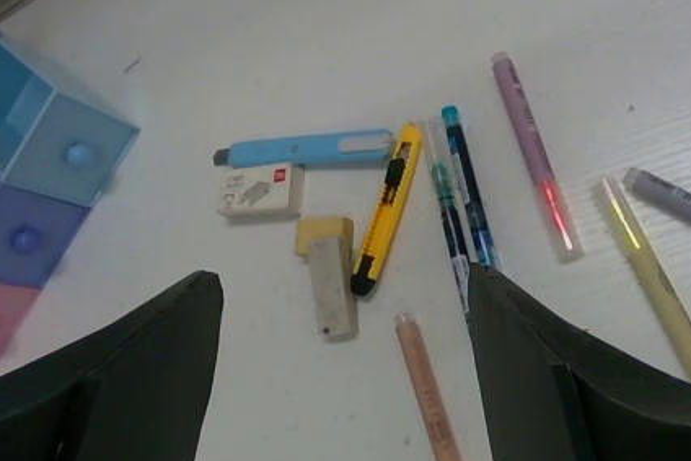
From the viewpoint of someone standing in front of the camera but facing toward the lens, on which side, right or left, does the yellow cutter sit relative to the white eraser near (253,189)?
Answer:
Left
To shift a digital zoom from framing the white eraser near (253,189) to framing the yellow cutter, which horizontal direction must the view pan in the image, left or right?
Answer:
Right
